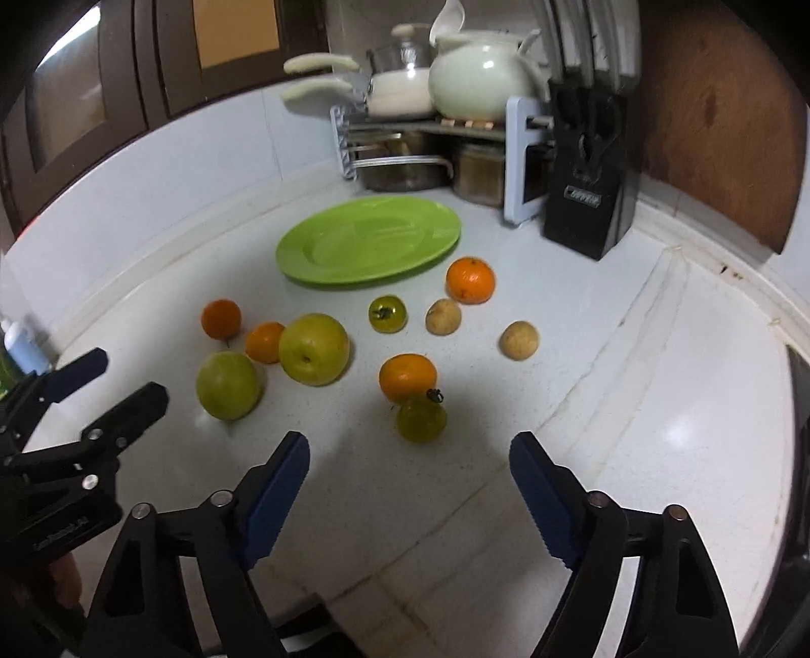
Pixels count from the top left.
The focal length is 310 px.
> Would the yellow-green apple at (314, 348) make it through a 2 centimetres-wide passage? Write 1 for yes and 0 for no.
0
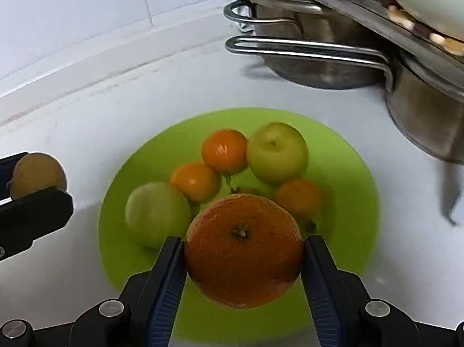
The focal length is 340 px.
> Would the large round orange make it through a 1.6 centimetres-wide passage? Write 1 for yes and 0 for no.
0
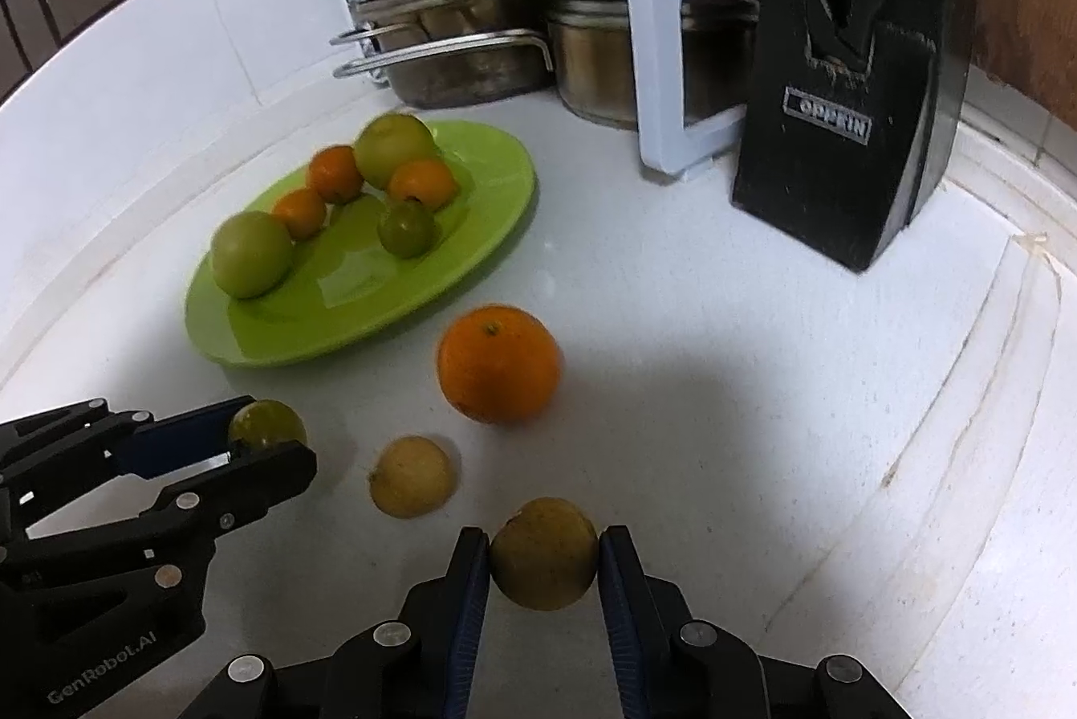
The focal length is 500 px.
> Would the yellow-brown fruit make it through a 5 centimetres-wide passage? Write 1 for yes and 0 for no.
1
